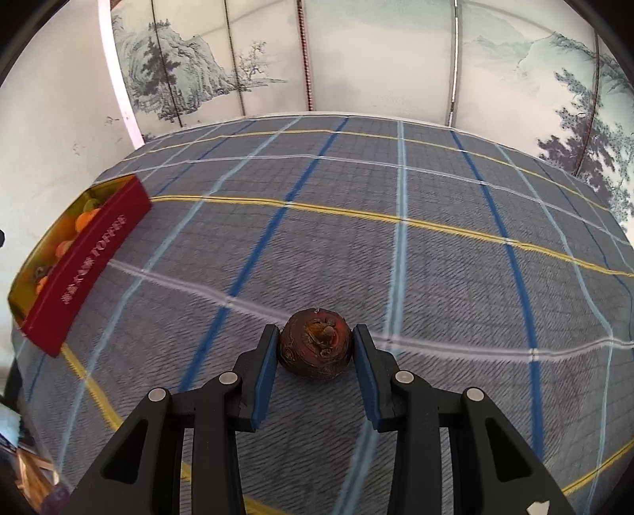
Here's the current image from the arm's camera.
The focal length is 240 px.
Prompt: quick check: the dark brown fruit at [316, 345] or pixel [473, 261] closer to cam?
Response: I'd say the dark brown fruit at [316, 345].

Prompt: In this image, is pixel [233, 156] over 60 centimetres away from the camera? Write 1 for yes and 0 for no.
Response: 0

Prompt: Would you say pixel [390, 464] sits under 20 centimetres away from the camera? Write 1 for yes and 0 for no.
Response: 1

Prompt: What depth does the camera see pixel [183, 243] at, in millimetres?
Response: Depth: 202 millimetres.

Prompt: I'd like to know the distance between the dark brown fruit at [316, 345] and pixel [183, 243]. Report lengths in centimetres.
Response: roughly 16.5 centimetres

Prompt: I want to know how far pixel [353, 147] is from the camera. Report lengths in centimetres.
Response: Looks like 30.6 centimetres.

